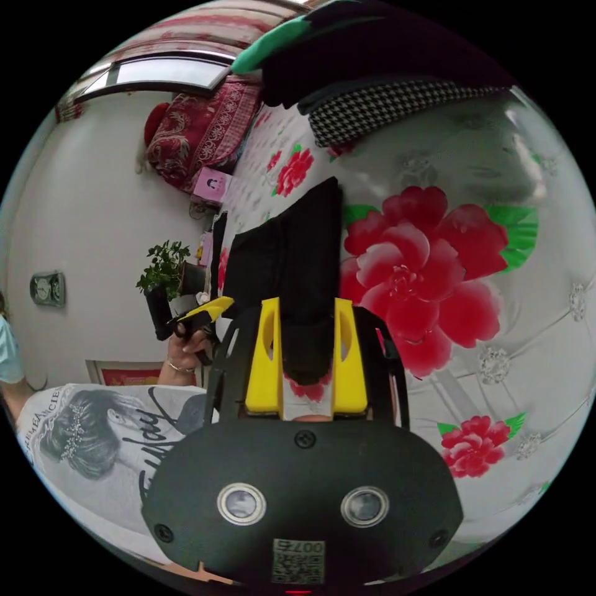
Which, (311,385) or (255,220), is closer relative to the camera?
(311,385)

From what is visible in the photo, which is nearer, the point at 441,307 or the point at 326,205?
the point at 441,307

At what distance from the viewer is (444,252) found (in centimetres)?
15.1

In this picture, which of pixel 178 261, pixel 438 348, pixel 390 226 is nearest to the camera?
pixel 438 348

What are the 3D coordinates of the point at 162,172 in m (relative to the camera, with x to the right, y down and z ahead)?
(-1.320, -1.309, 1.131)

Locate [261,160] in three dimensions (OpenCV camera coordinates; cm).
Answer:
(-16.3, -68.3, 66.1)

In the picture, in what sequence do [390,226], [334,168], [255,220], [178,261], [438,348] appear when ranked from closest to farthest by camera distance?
[438,348] < [390,226] < [334,168] < [255,220] < [178,261]

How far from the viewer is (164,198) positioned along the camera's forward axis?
133.4 cm

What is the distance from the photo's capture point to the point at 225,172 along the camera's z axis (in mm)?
1189

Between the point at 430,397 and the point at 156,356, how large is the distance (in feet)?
6.767

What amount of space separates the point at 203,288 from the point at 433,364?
1.405 m

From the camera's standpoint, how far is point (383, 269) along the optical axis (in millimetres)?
212

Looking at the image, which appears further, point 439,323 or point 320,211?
point 320,211

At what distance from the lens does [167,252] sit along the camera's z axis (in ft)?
3.718

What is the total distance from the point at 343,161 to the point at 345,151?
3.0 cm

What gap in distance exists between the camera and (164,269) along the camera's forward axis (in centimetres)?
113.4

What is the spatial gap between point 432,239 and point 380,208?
92mm

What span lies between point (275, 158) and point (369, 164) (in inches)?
19.17

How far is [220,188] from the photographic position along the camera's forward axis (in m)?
1.175

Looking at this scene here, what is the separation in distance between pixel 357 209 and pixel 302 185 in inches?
8.09

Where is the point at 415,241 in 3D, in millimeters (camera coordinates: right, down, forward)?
(147, -77, 179)

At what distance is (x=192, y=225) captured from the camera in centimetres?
157.6

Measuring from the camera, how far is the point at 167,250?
44.21 inches
